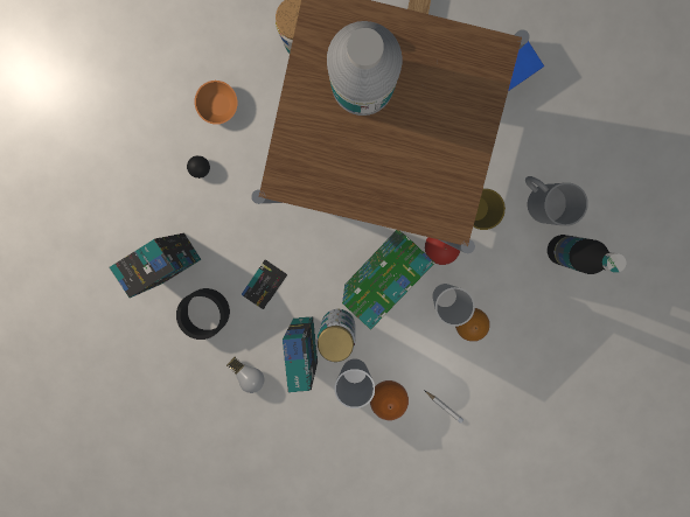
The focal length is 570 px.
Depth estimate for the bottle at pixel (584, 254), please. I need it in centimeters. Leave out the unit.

94.2

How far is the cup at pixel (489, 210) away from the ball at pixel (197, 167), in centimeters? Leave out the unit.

55.7

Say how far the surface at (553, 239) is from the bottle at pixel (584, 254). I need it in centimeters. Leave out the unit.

14.7

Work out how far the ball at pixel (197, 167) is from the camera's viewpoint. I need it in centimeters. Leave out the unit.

105.5

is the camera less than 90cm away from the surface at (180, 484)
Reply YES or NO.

NO

